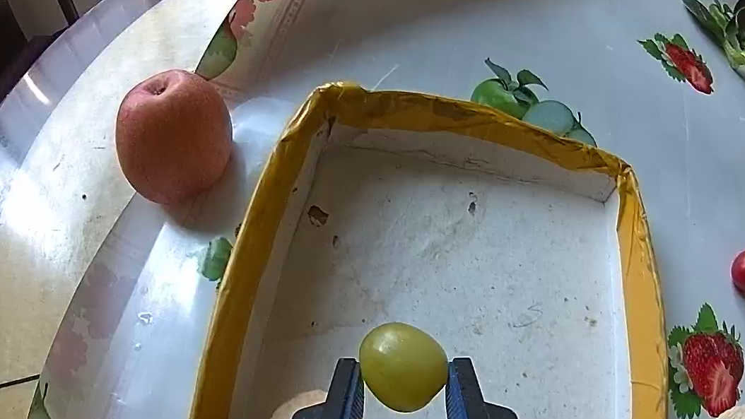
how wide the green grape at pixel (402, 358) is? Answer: 25 millimetres
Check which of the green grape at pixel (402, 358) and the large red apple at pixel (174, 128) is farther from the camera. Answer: The large red apple
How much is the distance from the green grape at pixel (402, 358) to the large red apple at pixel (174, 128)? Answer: 164 millimetres
